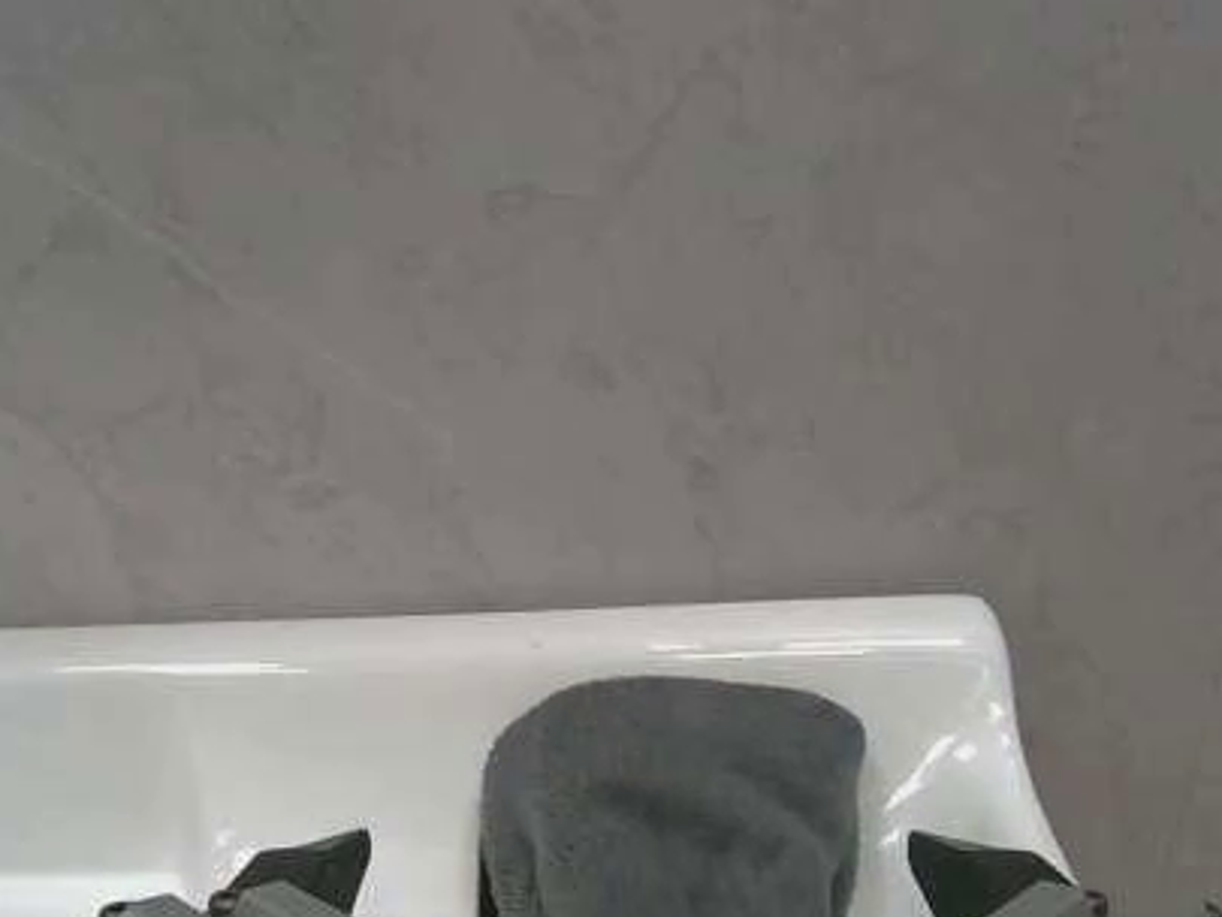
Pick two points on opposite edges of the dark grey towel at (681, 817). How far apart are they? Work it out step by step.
Real size ≈ 8.6 cm
Opposite edges: (484, 817), (855, 817)
Size in the image = 855 - 484 = 371 px
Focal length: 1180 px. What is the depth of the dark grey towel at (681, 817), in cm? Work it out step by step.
Depth = focal length · real size / size in the image = 1180 · 8.6 / 371 = 27.4 cm
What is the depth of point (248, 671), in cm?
31.6
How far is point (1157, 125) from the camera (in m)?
0.271
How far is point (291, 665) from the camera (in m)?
0.317
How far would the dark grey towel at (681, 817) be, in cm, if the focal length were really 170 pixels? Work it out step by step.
Depth = focal length · real size / size in the image = 170 · 8.6 / 371 = 3.9 cm
